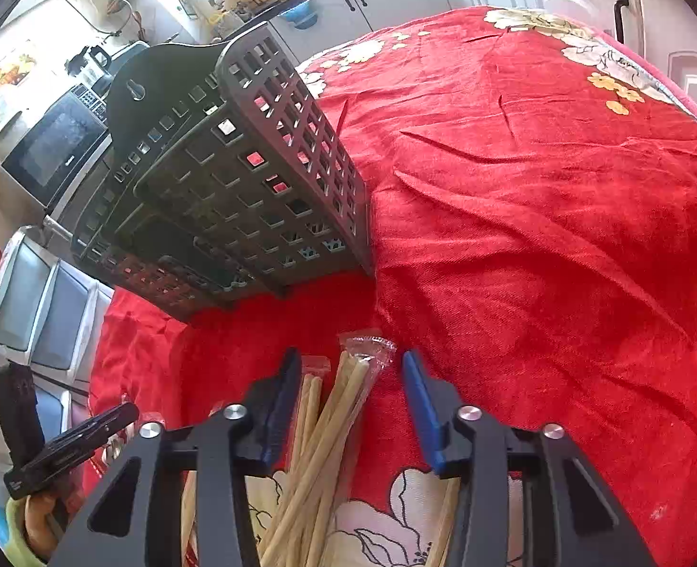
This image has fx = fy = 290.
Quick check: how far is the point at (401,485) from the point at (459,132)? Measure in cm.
19.1
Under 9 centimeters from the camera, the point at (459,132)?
no
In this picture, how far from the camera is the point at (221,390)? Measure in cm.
15.9
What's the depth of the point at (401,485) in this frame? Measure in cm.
9.7
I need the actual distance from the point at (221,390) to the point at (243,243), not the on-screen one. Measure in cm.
9.3
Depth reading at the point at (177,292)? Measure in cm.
18.3
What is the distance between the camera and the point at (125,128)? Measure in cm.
13.0
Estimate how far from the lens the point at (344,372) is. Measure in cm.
13.1
